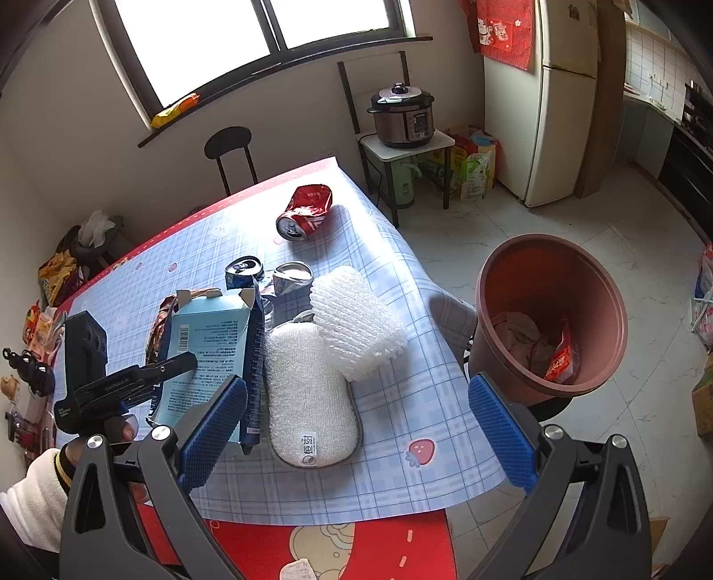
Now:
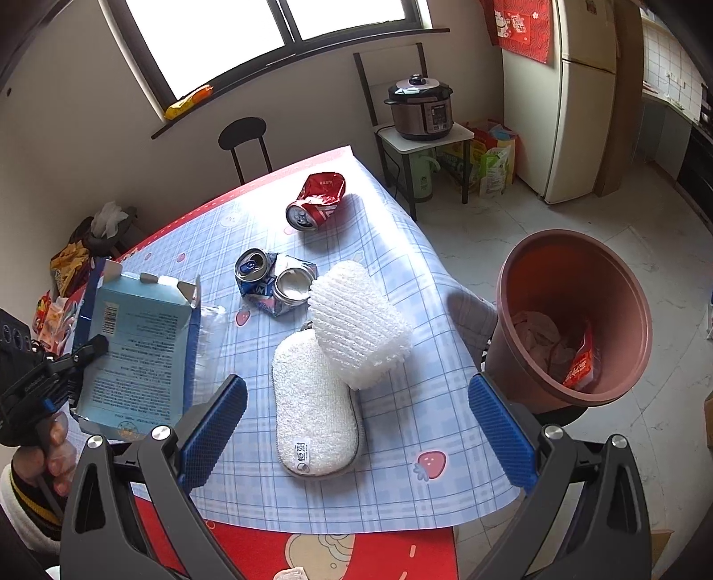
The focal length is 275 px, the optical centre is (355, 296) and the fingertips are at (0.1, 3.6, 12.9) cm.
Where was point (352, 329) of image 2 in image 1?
[355, 322]
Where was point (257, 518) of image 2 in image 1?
[260, 514]
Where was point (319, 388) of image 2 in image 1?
[320, 382]
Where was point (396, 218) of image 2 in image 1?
[380, 228]
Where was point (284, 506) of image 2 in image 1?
[286, 500]
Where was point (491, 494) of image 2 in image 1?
[478, 476]
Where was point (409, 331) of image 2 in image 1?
[404, 329]
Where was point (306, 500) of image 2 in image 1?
[307, 493]
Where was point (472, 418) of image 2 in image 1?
[457, 409]
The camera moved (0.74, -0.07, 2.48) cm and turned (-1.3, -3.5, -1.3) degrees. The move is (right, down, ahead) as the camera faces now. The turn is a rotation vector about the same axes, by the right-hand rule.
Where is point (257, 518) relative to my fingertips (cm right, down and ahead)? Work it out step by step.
Match in image 1: (260, 514)
Lens distortion: too large to triangulate
Depth by eye: about 20.2 cm
Right of the camera: about -10.1 cm
Down from the camera: about 22.9 cm
Offset = (right, down, depth) - fingertips = (-10.1, 22.9, 20.2) - (0.1, 3.6, 12.9) = (-10.2, 19.3, 7.3) cm
Between the fingers? no
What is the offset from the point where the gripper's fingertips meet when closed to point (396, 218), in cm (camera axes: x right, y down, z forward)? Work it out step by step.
Match in image 1: (380, 228)
Lens distortion: small
Corrected for the turn = (380, 228) rotated by (1.3, 3.5, 1.3) degrees = (399, 222)
Shift in y = 222 - 218 = 4 px, too small to triangulate
Depth by eye: about 33.9 cm
Right of the camera: about 5.3 cm
Down from the camera: about -9.9 cm
Offset = (right, down, depth) - fingertips = (5.3, -9.9, 33.9) - (0.1, 3.6, 12.9) = (5.2, -13.5, 21.0) cm
Between the fingers? no
